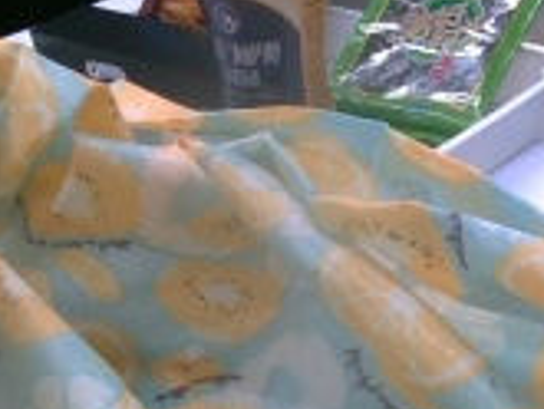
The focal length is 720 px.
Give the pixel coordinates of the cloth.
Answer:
(239, 295)

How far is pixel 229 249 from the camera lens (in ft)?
0.698

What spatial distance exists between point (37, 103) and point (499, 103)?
305mm

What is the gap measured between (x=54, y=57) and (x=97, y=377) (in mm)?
348

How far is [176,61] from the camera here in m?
0.406

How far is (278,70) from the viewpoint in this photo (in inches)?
12.49

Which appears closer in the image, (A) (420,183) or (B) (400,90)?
(A) (420,183)

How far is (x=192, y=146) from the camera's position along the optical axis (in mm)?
216

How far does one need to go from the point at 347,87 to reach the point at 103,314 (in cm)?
25.8

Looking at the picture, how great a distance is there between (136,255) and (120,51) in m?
0.245

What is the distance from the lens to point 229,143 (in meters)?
0.219

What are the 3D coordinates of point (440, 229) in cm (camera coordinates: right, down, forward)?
(4.1, 0.6, 17.9)

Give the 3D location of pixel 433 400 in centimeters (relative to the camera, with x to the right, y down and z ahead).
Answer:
(4.0, 4.9, 17.9)

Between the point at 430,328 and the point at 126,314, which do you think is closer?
the point at 430,328

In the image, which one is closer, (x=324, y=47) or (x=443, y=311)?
(x=443, y=311)

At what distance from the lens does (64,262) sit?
0.693 ft

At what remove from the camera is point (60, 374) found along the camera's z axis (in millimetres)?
166

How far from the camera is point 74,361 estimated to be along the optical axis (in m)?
0.169
